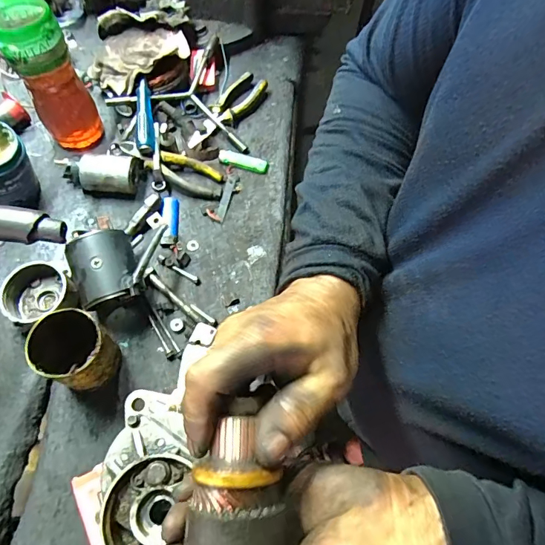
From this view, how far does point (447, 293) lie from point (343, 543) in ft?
0.501

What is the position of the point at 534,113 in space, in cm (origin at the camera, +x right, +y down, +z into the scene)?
(12.5, -7.5, 20.0)

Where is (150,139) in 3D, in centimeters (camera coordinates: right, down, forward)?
(-19.3, -21.1, 66.4)

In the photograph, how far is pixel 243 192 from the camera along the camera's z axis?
0.655m

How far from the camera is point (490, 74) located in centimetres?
21.8

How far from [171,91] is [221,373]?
1.950ft

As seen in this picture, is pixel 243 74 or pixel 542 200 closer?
pixel 542 200

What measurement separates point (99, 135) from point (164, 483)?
1.796 feet

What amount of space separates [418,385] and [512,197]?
0.451 ft

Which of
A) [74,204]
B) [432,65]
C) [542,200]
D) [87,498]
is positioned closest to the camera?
[542,200]

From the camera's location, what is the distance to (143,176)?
2.057 feet

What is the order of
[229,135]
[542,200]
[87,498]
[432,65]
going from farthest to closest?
[229,135], [87,498], [432,65], [542,200]

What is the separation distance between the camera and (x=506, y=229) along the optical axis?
223mm

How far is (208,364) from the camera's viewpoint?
0.220 meters

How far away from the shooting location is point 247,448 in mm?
219

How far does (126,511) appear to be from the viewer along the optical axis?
1.037 feet

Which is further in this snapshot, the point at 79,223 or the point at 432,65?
the point at 79,223

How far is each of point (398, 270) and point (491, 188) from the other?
0.092 m

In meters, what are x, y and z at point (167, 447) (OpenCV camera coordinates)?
(-0.084, 0.140, 0.337)

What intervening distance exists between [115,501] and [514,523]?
0.871 feet

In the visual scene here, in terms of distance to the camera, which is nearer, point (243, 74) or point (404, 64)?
point (404, 64)

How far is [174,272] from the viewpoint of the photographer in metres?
0.598

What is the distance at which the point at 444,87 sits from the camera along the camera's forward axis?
25.5cm
